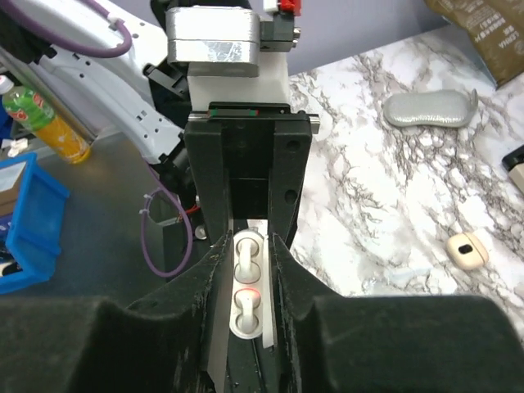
> I want to know how far the desk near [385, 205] is from the camera.
a) 113.5cm
b) 78.5cm
c) 54.3cm
c) 54.3cm
> Tell me how far it is between the mouse near [430, 109] and the desk.
a) 48.1cm
b) 4.7cm
c) 10.2cm
d) 22.2cm
d) 22.2cm
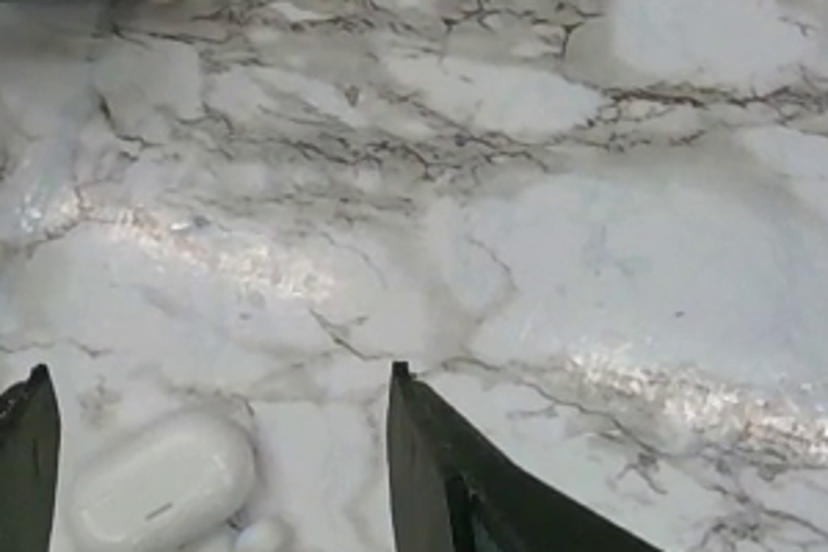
> I want to know how far the white oval charging case is from the camera.
a) 35.3cm
b) 24.5cm
c) 16.9cm
a) 35.3cm
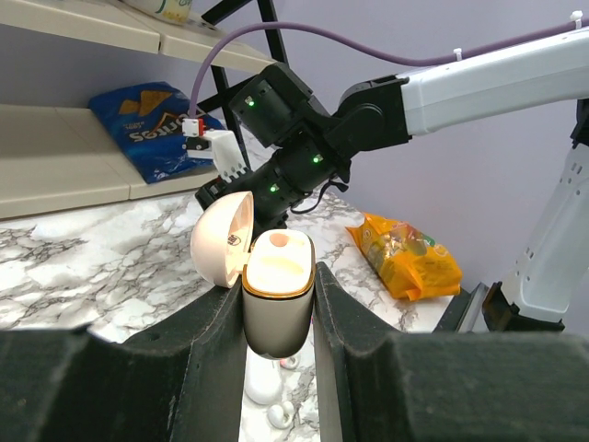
> I want to know how far the orange snack bag is from the camera.
a) 108.0cm
b) 58.9cm
b) 58.9cm
